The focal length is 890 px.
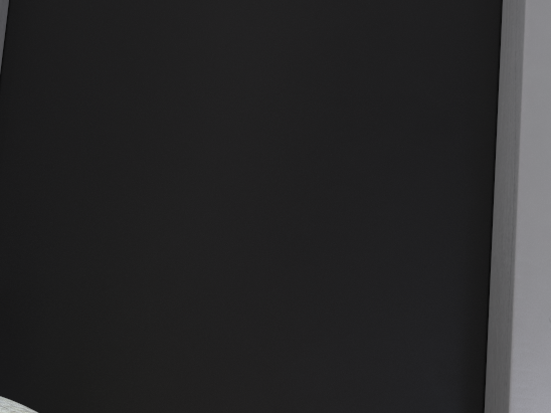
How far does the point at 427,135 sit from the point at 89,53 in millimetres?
652

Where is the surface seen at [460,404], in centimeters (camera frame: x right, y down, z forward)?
(33, 35, 164)

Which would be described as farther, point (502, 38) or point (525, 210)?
point (502, 38)

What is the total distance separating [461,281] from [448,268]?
0.03 m

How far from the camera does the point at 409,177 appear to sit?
1671 millimetres

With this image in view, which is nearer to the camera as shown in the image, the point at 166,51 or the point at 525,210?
the point at 525,210

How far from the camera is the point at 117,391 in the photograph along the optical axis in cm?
160

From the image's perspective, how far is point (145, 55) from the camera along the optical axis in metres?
1.66

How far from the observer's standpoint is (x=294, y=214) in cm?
165

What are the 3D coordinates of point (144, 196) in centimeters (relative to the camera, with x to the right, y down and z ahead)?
(-24, -2, 163)

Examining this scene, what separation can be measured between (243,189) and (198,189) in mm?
84

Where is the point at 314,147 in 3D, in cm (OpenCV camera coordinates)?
(7, -11, 166)

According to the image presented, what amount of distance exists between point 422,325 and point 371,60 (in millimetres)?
498

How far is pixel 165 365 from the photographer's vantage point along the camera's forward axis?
5.28ft

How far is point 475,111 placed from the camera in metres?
1.69

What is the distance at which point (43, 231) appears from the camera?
1.62 metres

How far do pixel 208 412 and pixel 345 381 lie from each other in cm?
25

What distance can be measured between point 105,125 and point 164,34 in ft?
0.67

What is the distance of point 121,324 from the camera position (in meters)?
1.61

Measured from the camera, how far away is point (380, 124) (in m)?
1.68

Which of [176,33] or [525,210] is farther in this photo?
[176,33]
